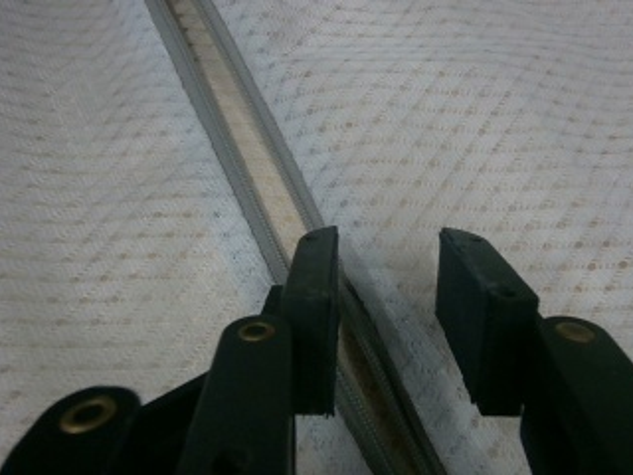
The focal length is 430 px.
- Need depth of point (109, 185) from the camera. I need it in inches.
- 5.1 in
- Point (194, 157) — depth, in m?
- 0.130 m
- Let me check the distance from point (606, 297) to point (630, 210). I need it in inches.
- 1.1 in
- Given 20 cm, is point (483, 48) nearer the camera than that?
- yes
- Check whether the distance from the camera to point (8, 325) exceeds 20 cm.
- no
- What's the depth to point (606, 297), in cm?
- 10.5 cm
